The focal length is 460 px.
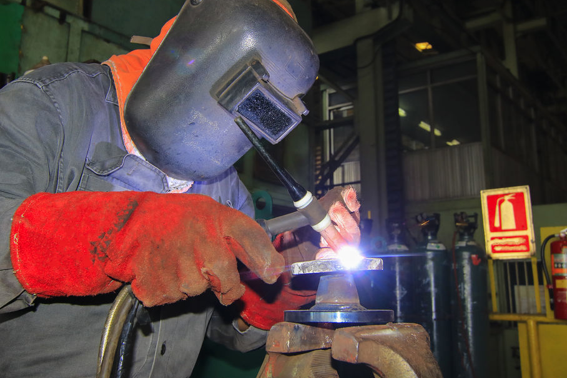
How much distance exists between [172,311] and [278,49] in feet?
2.48

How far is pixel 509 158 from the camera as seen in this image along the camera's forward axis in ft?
33.7

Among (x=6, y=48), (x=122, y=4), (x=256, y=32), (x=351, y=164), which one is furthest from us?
(x=351, y=164)

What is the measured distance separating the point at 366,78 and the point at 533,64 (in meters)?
7.95

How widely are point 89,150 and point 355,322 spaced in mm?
777

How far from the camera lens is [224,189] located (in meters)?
1.58

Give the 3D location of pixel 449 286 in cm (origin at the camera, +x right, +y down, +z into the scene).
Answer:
(162, 94, 463)

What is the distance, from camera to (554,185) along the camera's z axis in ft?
44.5

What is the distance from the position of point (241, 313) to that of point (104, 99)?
0.73m

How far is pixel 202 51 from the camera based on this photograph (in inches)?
43.5

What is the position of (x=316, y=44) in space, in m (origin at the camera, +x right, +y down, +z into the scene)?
(0.66, -2.91, 9.15)

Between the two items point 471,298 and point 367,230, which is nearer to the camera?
point 471,298

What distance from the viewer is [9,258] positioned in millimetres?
808

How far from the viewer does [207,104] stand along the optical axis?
1.13 metres

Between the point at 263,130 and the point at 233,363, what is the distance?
2.61 meters

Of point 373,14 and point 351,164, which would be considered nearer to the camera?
point 373,14

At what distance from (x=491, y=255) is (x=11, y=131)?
5.64m

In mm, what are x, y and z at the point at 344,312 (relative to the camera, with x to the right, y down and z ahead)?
(134, 270, 1042)

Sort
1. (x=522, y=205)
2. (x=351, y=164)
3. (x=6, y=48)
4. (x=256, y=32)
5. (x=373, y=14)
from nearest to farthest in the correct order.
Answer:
(x=256, y=32)
(x=6, y=48)
(x=522, y=205)
(x=373, y=14)
(x=351, y=164)

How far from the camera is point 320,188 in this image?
11.4m

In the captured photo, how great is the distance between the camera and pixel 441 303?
4.55m

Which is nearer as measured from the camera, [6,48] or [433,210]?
[6,48]

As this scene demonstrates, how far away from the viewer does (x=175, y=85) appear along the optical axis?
3.64 feet
